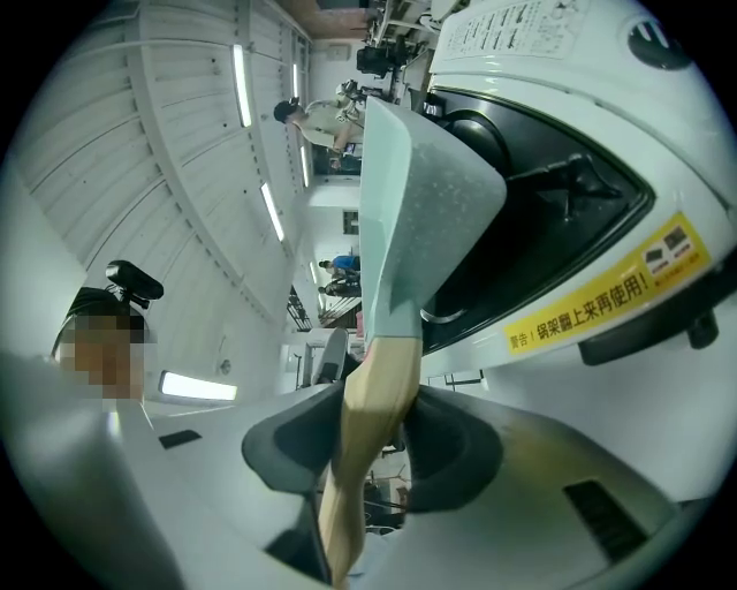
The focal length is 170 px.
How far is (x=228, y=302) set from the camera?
250.2 cm

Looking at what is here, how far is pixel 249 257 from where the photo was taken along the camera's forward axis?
121.38 inches

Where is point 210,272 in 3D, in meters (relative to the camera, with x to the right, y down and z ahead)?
(-2.404, -0.374, 2.022)

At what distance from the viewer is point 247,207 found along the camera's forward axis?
9.074ft

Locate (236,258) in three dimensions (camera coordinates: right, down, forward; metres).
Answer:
(-2.464, -0.712, 2.669)

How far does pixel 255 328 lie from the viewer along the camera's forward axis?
3.385 meters

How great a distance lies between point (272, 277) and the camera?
4203 millimetres

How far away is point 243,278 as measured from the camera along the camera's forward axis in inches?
104.12

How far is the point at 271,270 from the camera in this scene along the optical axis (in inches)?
162.53

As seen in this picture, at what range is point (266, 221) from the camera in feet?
11.886

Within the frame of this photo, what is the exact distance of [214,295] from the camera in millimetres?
2144

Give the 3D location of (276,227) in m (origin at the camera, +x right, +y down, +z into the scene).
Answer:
(-2.051, -1.523, 3.350)
